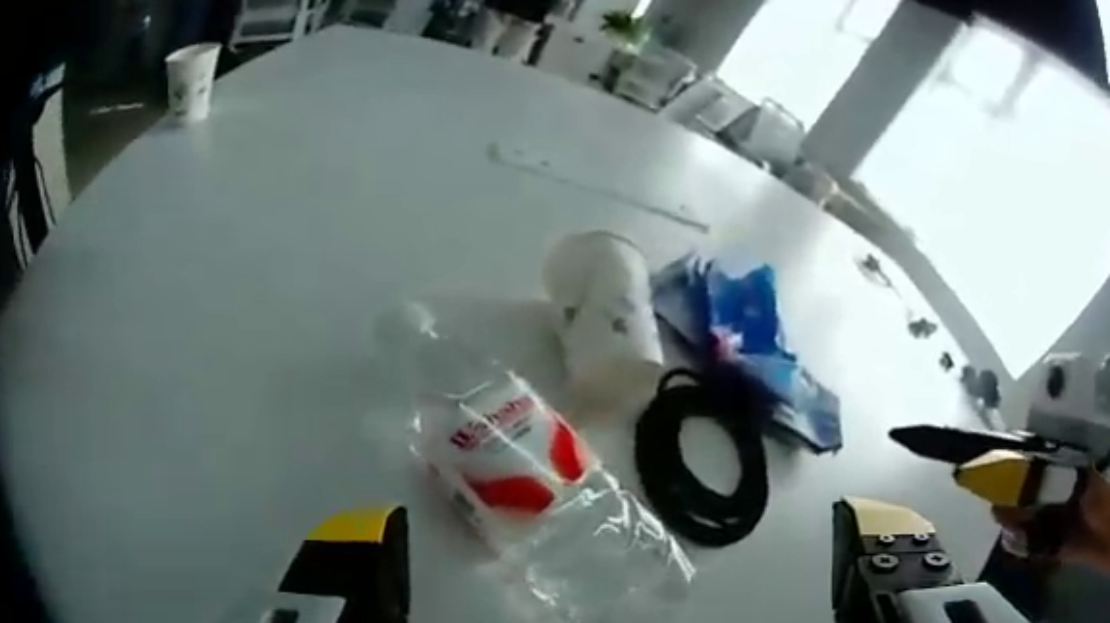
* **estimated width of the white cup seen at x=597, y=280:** 5 cm
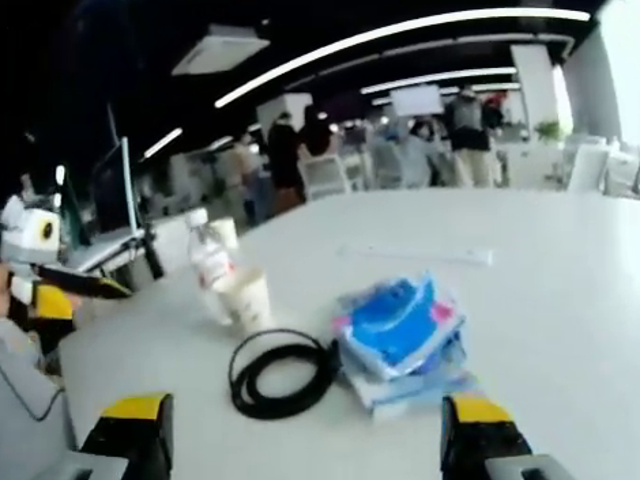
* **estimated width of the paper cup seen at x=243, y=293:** 6 cm
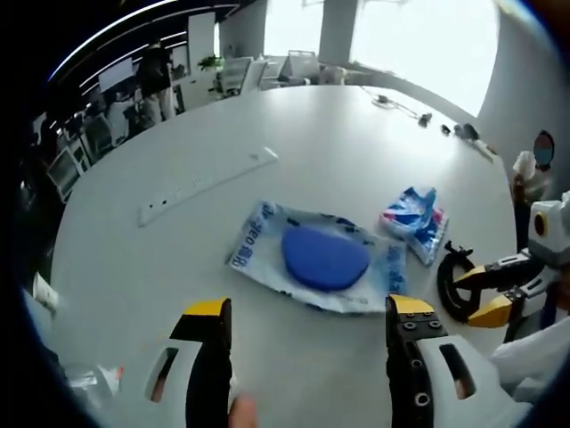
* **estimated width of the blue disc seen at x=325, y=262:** 10 cm
